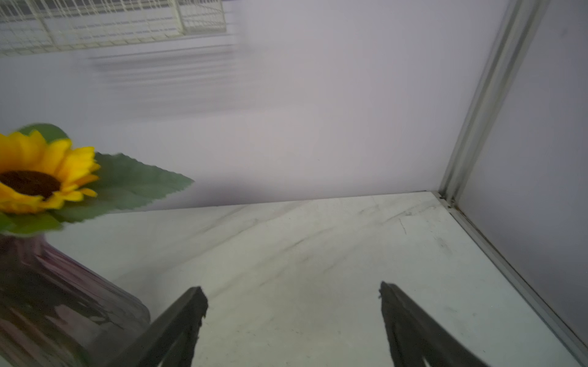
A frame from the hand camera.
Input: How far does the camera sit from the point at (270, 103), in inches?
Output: 16.1 in
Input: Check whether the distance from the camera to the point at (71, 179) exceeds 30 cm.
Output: No
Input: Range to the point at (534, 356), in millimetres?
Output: 247 mm
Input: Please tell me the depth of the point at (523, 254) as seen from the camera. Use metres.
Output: 0.345 m
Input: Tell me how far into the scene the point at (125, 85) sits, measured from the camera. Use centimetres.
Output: 38.8 cm
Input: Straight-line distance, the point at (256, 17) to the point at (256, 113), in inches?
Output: 5.8 in
